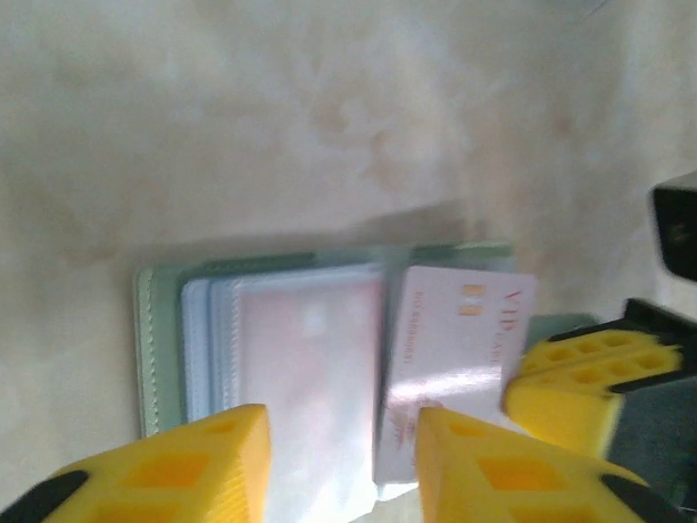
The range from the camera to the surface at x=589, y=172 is 0.264 m.
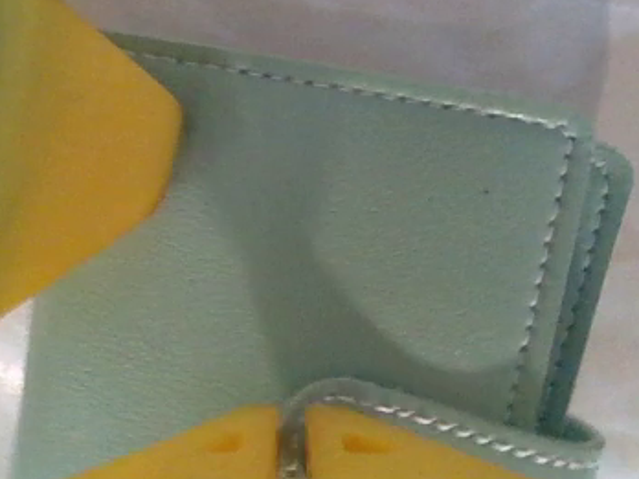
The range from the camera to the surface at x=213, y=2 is 0.105 m.
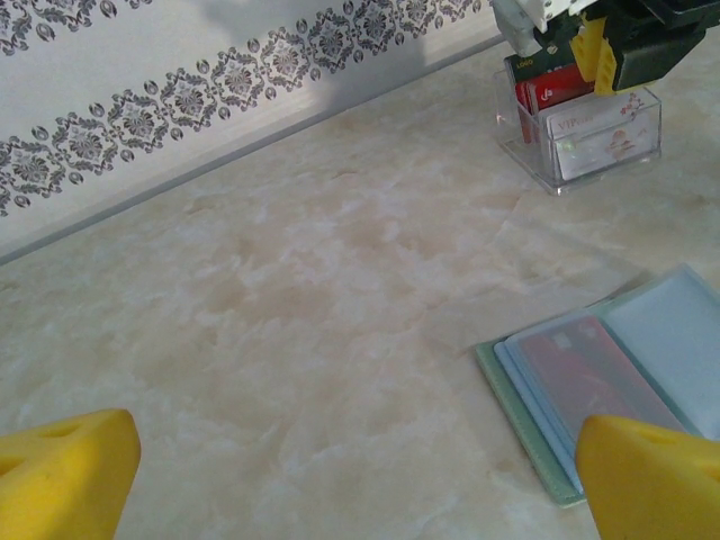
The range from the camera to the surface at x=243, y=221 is 0.445 m.
